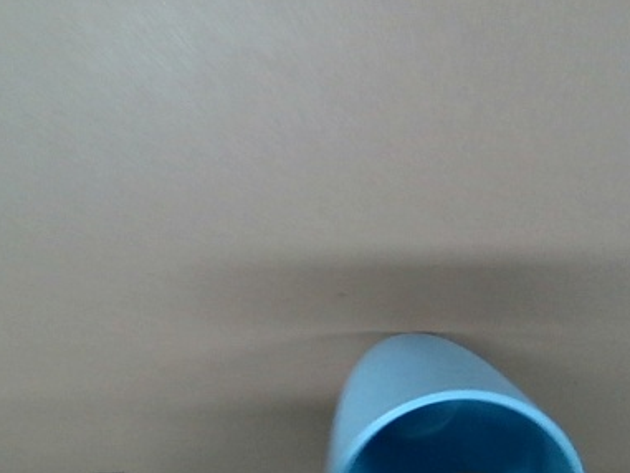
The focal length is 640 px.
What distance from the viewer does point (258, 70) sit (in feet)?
0.831

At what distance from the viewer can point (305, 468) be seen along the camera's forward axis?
0.927 feet

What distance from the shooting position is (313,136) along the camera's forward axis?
25.8 centimetres

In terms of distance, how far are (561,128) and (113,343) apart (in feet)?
0.675

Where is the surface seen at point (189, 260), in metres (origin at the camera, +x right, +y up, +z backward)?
(-0.052, -0.010, -0.267)

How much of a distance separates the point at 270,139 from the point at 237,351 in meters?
0.090

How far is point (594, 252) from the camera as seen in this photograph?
0.265m

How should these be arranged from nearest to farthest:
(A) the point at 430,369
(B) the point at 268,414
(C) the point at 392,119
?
(A) the point at 430,369, (C) the point at 392,119, (B) the point at 268,414

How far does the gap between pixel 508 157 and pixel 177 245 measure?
0.139 meters

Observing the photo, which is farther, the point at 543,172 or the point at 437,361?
the point at 543,172

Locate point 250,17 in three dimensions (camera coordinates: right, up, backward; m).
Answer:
(-0.025, 0.085, -0.250)

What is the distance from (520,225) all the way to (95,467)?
212 millimetres

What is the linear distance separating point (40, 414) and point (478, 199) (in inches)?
8.22

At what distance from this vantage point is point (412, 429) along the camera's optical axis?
0.267m

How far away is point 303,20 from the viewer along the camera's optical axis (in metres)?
0.250

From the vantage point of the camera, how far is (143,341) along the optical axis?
27.3 centimetres

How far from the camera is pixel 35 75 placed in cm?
25.4

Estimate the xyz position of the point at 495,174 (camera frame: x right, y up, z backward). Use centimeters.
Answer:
(7.3, 2.5, -25.9)

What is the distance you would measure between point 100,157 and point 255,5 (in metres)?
0.086

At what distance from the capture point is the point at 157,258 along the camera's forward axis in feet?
0.874

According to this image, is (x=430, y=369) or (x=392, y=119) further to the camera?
(x=392, y=119)

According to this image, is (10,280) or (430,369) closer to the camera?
(430,369)

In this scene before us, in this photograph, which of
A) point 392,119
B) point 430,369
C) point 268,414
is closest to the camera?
point 430,369
